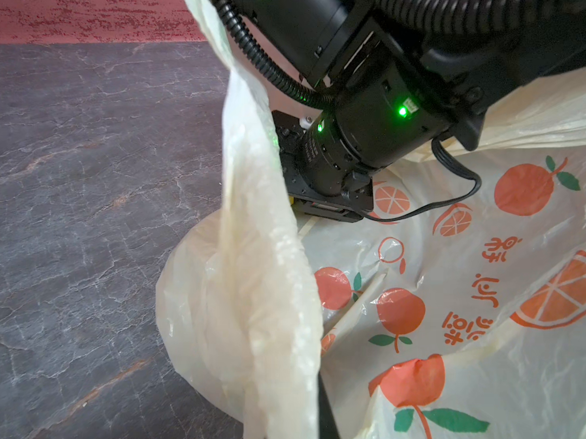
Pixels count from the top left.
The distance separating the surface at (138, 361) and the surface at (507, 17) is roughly 29 centimeters.
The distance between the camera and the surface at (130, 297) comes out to 25 centimeters.
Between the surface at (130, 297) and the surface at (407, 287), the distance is 26 centimeters.
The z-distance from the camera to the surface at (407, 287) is 25 centimeters.
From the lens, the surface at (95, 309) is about 24 centimeters away.
